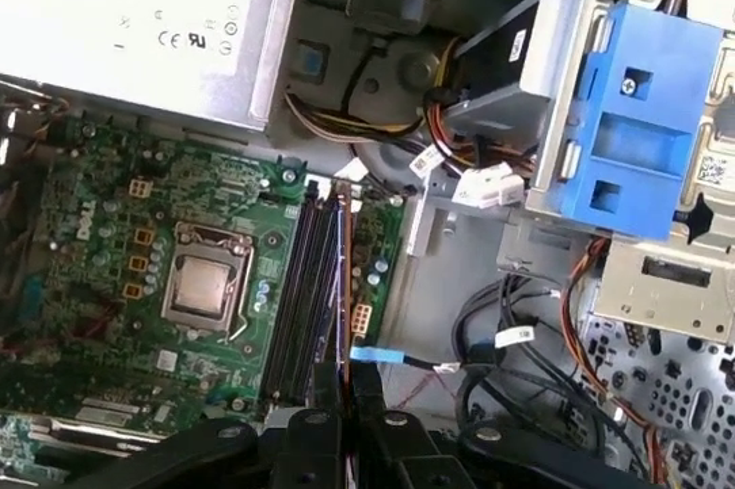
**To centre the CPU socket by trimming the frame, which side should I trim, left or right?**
right

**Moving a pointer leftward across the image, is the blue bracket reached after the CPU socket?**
no

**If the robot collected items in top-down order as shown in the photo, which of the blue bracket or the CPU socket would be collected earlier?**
the blue bracket

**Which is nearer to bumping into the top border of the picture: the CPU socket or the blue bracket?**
the blue bracket

